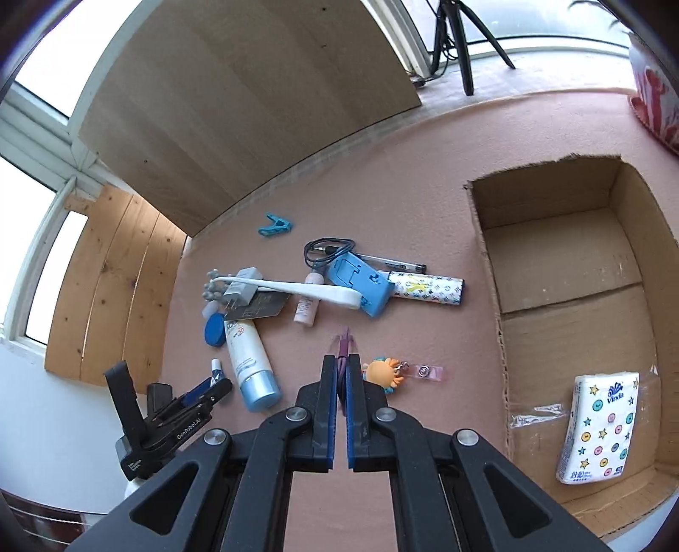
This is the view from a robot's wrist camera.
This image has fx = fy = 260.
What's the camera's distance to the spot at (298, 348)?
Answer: About 10.6 inches.
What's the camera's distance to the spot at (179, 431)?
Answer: About 7.6 inches.
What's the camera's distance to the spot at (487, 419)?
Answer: About 6.3 inches.
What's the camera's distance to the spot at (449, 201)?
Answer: About 9.3 inches.
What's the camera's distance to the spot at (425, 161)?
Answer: About 10.5 inches.
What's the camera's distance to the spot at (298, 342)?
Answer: About 10.8 inches.
